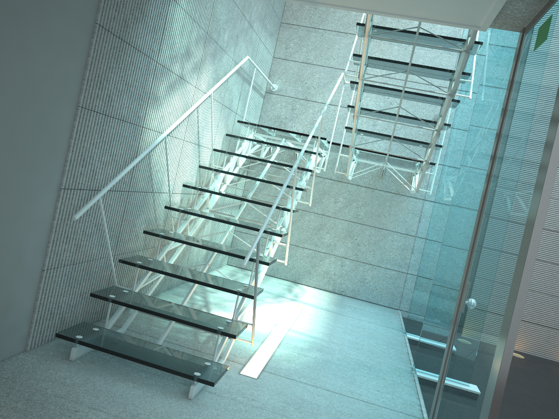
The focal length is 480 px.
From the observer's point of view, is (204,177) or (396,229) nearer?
(204,177)

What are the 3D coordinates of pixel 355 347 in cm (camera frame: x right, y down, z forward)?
(56, 114, 356)

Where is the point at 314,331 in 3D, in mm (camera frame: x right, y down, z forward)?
(266, 1070, 3715)

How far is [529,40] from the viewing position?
85.2 inches

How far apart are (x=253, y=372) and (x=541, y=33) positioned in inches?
85.7

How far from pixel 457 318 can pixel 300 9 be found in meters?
4.15

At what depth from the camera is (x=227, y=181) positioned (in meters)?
4.16

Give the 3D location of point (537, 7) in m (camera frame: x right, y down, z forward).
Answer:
(1.11, -0.80, 2.08)

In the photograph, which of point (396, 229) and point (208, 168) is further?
point (396, 229)

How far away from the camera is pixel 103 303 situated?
2.99 meters

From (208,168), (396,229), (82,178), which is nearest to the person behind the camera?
(82,178)

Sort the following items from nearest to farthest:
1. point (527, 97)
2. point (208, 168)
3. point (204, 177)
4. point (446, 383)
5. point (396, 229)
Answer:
1. point (527, 97)
2. point (446, 383)
3. point (208, 168)
4. point (204, 177)
5. point (396, 229)

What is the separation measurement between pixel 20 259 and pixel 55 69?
0.86m

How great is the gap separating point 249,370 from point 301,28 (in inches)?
156

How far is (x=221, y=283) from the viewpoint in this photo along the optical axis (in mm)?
2772

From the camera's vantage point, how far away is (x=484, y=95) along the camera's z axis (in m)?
2.99

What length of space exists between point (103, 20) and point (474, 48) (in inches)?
92.1

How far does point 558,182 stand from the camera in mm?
4745

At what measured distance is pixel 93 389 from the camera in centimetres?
213

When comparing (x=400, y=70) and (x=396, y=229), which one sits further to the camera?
(x=396, y=229)

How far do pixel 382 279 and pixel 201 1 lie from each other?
11.0 ft

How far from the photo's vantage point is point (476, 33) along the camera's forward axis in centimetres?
284

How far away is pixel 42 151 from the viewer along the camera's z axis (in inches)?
84.7
